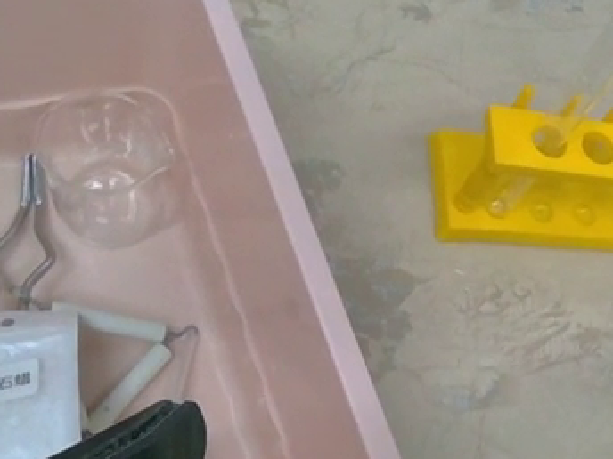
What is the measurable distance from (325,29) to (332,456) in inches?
12.77

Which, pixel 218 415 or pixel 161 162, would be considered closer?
pixel 218 415

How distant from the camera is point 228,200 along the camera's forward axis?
37.3 centimetres

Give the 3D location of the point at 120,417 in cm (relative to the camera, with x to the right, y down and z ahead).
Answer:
(-9.1, 9.4, 39.9)

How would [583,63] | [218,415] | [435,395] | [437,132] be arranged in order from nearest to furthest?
[218,415]
[435,395]
[437,132]
[583,63]

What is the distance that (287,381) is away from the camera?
1.148 feet

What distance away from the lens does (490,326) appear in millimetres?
460

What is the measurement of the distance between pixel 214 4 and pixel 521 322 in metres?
0.259

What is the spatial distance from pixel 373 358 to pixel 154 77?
0.192m

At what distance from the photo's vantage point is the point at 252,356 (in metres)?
0.400

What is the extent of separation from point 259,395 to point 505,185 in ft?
0.597

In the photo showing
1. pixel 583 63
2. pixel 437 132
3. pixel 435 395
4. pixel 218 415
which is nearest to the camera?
pixel 218 415

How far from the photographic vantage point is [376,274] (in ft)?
1.519

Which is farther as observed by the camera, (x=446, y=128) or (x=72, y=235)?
(x=446, y=128)

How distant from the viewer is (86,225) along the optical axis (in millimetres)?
443

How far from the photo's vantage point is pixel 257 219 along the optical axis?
338mm

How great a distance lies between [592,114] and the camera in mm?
551

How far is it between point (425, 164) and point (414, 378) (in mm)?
146

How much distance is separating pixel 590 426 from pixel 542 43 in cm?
29.4

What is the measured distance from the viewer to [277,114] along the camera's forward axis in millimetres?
501

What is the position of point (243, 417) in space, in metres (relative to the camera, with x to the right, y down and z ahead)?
(-0.031, 0.098, 0.404)

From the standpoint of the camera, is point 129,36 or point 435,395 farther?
point 435,395

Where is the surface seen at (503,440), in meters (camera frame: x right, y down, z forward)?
(0.114, 0.123, 0.428)
